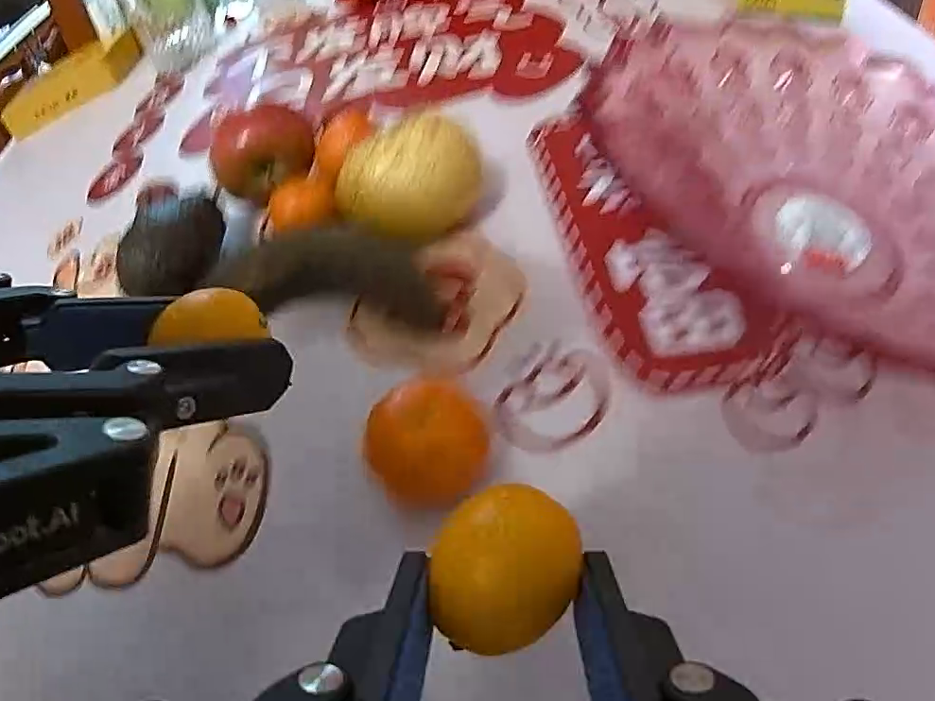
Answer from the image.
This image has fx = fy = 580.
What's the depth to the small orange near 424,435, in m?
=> Depth: 0.189 meters.
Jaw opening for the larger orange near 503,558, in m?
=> The larger orange near 503,558: about 0.029 meters.
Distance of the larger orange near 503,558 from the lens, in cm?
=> Looks like 10.4 centimeters.
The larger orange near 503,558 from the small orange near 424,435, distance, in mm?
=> Around 92 millimeters, point to point.
